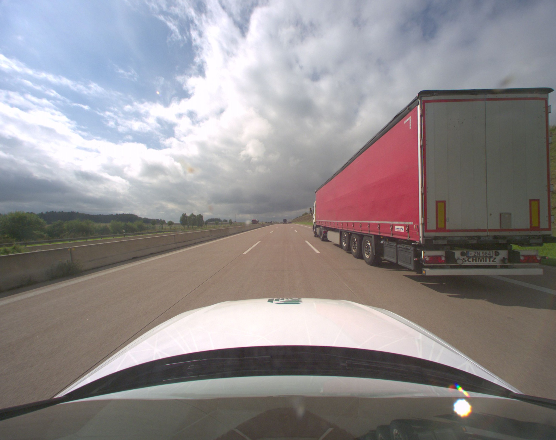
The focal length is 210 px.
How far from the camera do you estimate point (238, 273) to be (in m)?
6.10

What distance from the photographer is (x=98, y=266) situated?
7.26m

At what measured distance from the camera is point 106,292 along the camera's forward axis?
4620 millimetres

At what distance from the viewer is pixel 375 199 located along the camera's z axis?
623 centimetres

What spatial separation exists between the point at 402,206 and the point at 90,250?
32.3 feet

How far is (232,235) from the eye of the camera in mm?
22533

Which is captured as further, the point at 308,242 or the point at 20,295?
the point at 308,242

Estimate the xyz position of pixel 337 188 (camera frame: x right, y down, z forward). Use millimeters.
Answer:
(2834, -1526, 10589)

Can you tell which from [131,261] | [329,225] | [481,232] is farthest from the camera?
[329,225]

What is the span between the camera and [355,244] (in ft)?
26.8

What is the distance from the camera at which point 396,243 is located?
5.37m

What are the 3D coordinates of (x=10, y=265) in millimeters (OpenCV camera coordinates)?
(-6671, 1142, 5114)

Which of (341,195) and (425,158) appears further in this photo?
(341,195)

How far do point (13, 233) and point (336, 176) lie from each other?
7820 centimetres

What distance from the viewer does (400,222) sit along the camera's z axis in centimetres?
504

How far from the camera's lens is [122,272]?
652cm

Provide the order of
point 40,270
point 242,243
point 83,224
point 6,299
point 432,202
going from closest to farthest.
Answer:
point 432,202 → point 6,299 → point 40,270 → point 242,243 → point 83,224

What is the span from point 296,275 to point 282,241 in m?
9.32

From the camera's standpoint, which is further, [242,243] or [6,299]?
[242,243]

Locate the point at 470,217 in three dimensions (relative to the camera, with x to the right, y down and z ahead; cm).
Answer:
(282, -2, 312)

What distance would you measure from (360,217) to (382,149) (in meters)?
2.54

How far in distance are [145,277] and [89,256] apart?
10.6ft

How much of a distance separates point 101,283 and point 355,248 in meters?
8.05
